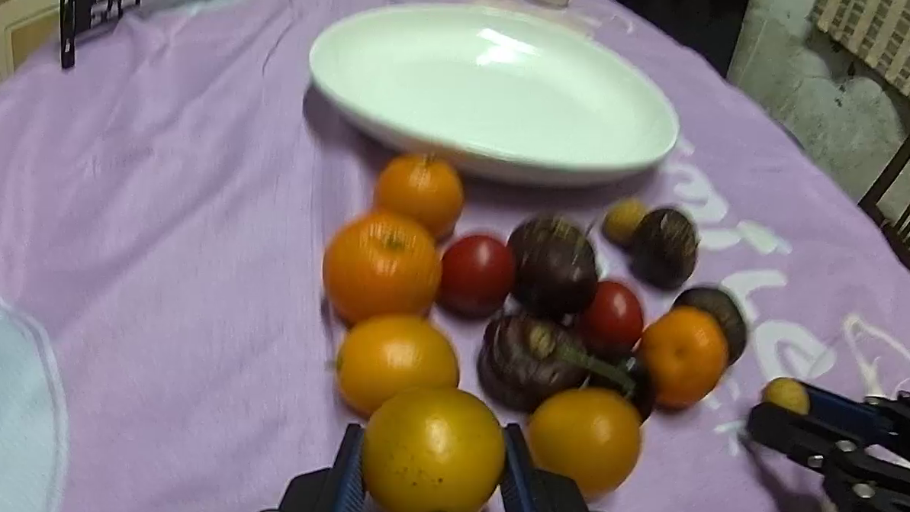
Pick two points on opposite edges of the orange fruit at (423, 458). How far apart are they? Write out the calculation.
True size ≈ 3.2 cm
Opposite edges: (363, 458), (504, 458)
Size in the image = 504 - 363 = 141 px
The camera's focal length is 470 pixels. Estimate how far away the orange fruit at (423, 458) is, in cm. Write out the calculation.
Depth = focal length · true size / size in the image = 470 · 3.2 / 141 = 10.7 cm
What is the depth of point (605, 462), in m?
0.13
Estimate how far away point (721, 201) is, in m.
0.28
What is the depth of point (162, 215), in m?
0.20
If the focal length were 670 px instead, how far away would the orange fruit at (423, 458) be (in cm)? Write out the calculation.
Depth = focal length · true size / size in the image = 670 · 3.2 / 141 = 15.2 cm
